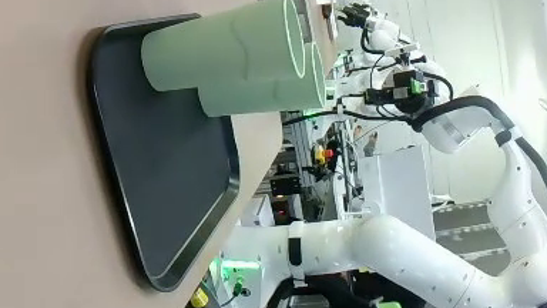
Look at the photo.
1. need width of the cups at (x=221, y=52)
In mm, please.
Roughly 66 mm.
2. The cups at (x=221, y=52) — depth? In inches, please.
Roughly 19.5 in.
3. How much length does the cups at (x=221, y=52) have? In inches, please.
Roughly 6.6 in.
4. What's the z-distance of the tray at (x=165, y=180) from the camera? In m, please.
Roughly 0.550 m.
